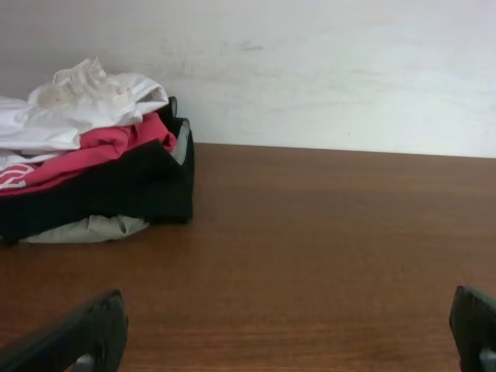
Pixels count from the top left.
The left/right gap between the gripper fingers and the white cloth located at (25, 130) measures 31 cm left.
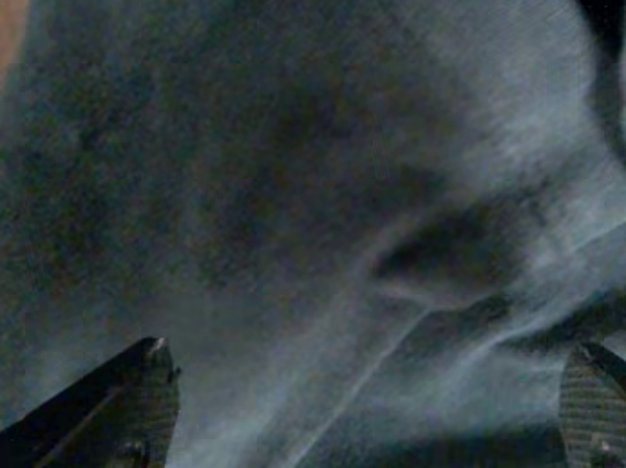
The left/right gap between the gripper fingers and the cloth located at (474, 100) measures 2 cm right.
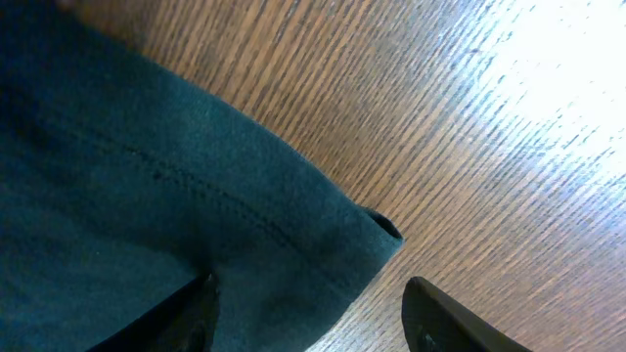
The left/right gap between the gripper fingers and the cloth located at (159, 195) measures 4 cm left.
